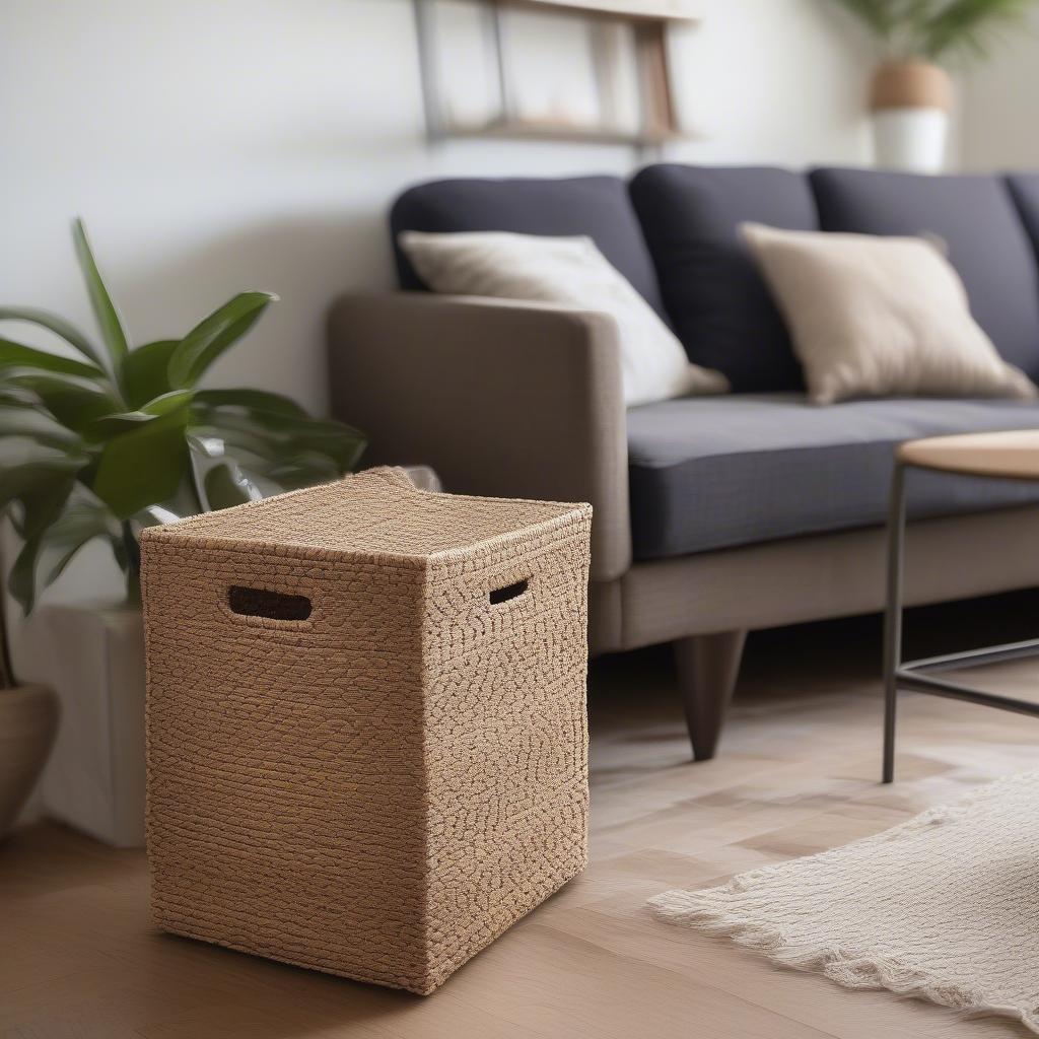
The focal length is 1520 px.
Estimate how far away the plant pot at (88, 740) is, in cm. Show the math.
Edges: (91, 603), (96, 838)
Physical span ≈ 31.7 cm
Apparent span = √((96 - 91)² + (838 - 603)²) = 235 px
Distance = focal length × physical span / apparent span = 1520 × 31.7 / 235 = 205.0 cm
